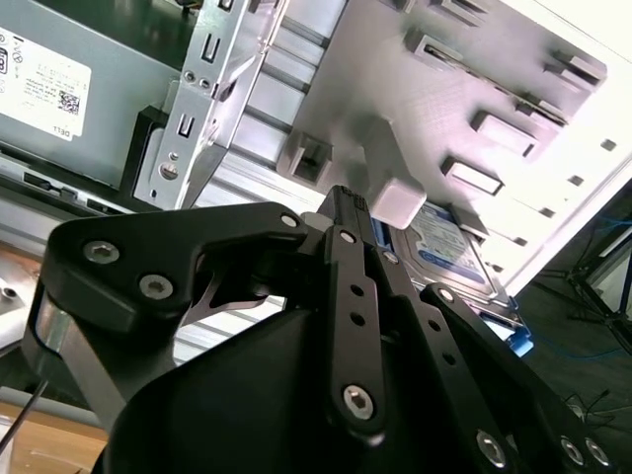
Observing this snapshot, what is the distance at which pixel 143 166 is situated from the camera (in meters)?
0.199

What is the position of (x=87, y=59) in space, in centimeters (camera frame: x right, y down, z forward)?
(-10.9, -8.3, 18.4)

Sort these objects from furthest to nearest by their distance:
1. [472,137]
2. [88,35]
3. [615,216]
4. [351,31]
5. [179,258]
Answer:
1. [615,216]
2. [472,137]
3. [351,31]
4. [88,35]
5. [179,258]

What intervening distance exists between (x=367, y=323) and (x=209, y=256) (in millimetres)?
40

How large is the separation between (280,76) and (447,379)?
310 mm

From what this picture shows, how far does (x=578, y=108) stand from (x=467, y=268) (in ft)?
0.581

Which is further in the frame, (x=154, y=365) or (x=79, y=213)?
(x=79, y=213)

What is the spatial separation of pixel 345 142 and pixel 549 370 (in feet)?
5.789

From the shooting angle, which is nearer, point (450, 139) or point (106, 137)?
point (106, 137)

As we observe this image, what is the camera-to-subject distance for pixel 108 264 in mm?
73

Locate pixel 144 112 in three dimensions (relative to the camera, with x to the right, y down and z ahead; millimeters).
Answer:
(-82, -59, 187)

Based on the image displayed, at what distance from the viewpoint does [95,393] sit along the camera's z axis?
0.232 ft

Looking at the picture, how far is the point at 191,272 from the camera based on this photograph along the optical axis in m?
0.080

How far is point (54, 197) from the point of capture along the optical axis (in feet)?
0.695

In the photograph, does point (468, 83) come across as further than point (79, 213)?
Yes

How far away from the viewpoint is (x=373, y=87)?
33.1 centimetres

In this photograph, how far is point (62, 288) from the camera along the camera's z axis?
7.0 centimetres

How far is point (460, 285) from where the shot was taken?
0.271 meters

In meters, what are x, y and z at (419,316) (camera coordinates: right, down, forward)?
(0.026, 0.020, 0.096)

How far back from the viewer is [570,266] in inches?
54.13

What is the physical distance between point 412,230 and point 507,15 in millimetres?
181

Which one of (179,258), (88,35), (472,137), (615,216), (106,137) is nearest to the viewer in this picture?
(179,258)

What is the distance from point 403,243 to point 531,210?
0.636 ft
